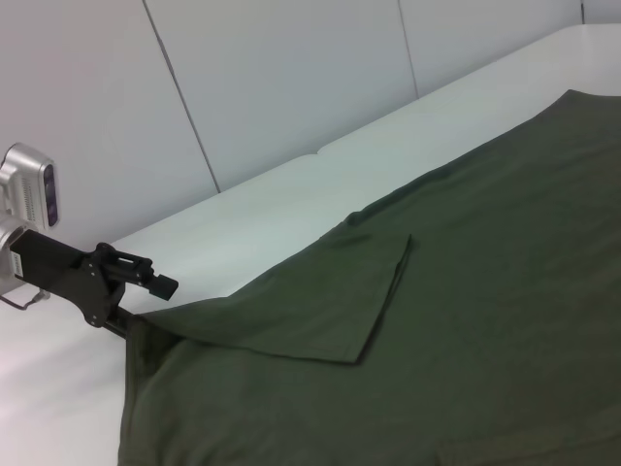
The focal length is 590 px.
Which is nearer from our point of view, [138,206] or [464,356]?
[464,356]

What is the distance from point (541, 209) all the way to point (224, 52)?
510 millimetres

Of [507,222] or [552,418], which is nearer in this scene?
[552,418]

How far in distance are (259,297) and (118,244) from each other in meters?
0.35

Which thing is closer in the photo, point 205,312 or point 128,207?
point 205,312

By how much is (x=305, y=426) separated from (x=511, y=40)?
0.90 meters

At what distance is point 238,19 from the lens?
0.84 m

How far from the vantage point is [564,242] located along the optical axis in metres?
0.50

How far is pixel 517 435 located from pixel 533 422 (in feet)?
0.04

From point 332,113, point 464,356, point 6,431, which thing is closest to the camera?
point 464,356

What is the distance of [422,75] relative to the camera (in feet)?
3.34

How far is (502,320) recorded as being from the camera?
438 mm

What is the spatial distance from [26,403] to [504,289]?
43.8cm

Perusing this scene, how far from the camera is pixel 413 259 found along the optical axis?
0.55m

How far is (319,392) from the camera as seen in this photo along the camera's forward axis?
42.9cm

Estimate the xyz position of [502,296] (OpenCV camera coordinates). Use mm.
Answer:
(146, 49, 464)

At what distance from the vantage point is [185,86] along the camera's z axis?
2.760ft

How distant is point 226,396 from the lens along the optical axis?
457mm

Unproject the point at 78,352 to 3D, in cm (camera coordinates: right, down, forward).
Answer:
(-24.1, 12.0, 60.1)

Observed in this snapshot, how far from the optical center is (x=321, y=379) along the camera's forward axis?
0.44 meters

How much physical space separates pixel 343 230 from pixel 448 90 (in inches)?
18.92

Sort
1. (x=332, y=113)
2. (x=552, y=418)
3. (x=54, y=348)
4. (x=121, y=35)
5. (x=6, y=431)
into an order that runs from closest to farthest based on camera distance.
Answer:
(x=552, y=418), (x=6, y=431), (x=54, y=348), (x=121, y=35), (x=332, y=113)

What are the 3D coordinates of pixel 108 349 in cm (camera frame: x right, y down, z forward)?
(-20.7, 11.4, 59.0)
